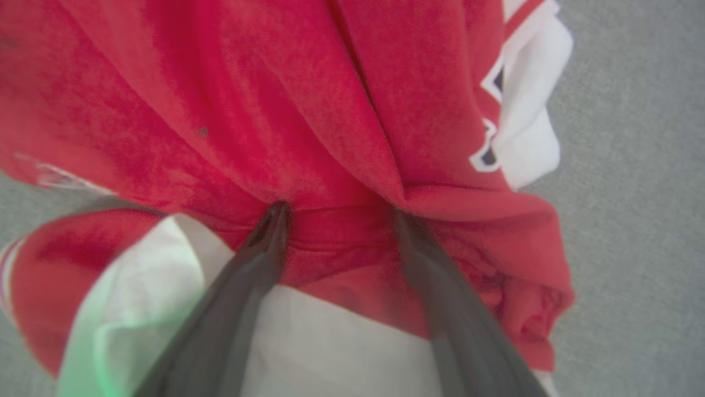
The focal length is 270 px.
1. What depth would a depth sensor at the camera report for point (x=632, y=357)? Spell it out.
Ten centimetres.
2. Would point (x=603, y=298) be more than 20 centimetres from the camera in this shot? Reply YES or NO.
NO.
3. Depth estimate for point (x=599, y=193), please. Spell it out.
Nine centimetres.
4. Find out if point (x=601, y=28) is farther than 3 centimetres from the camera
Reply YES or NO.
YES.
